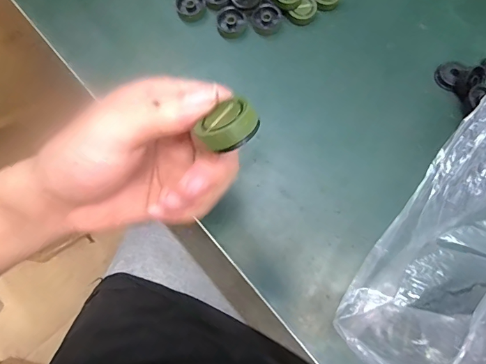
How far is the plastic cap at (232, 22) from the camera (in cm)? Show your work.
Edge pixels: (232, 5), (232, 39)
Real span ≈ 2.9 cm
Span in the image = 39 − 5 = 34 px
Focal length ≈ 390 px
Distance = focal length × real span ÷ span in the image = 390 × 2.9 ÷ 34 = 33.3 cm
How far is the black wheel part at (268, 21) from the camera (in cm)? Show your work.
Edge pixels: (267, 2), (267, 36)
Real span ≈ 2.9 cm
Span in the image = 36 − 2 = 34 px
Distance = focal length × real span ÷ span in the image = 390 × 2.9 ÷ 34 = 33.3 cm
